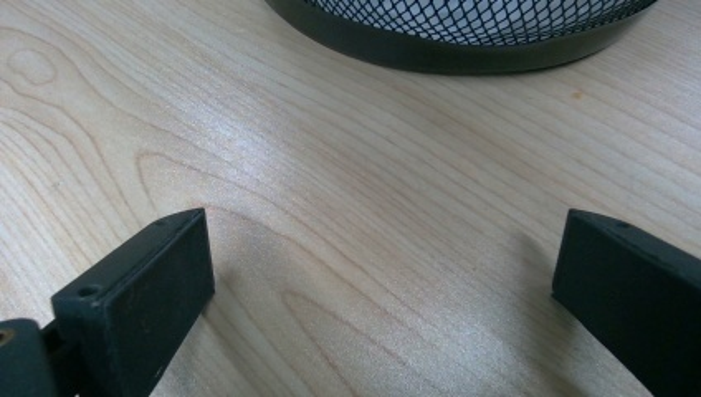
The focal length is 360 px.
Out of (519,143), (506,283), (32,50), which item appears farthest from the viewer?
(32,50)

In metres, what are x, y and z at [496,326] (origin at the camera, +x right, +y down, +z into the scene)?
(0.037, 0.032, 0.090)

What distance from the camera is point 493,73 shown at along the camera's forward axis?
130mm

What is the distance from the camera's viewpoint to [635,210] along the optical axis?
0.105 meters

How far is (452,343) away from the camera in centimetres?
8.9

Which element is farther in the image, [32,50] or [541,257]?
[32,50]

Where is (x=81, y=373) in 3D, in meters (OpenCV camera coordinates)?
(-0.039, 0.025, 0.052)

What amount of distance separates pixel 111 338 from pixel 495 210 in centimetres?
9.5

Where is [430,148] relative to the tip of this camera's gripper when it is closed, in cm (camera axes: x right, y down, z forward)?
(1.7, -2.3, 0.3)

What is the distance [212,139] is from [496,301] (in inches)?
3.87

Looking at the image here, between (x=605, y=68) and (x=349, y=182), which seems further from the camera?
(x=605, y=68)

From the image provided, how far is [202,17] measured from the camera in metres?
0.146

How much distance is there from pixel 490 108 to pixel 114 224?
124mm

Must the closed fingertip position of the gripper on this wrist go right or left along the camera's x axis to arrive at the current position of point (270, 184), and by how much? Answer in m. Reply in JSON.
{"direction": "left", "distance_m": 0.033}

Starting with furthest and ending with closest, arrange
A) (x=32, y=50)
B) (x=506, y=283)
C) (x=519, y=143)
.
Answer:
(x=32, y=50) → (x=519, y=143) → (x=506, y=283)

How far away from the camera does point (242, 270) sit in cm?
9.8

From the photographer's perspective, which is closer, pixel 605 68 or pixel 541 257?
pixel 541 257

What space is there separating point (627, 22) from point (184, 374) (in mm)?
173

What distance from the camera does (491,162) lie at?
113mm

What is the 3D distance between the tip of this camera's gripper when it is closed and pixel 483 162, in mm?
38

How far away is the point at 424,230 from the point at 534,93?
0.068m

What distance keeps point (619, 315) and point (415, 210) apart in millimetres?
53

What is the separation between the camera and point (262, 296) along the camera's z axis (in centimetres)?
9.4

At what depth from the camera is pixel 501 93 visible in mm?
126

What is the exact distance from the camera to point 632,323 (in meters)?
0.066

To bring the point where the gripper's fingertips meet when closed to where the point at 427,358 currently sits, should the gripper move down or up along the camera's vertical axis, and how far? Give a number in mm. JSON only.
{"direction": "down", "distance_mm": 32}

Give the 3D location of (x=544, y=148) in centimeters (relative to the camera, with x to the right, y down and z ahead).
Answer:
(6.3, -1.6, 11.5)
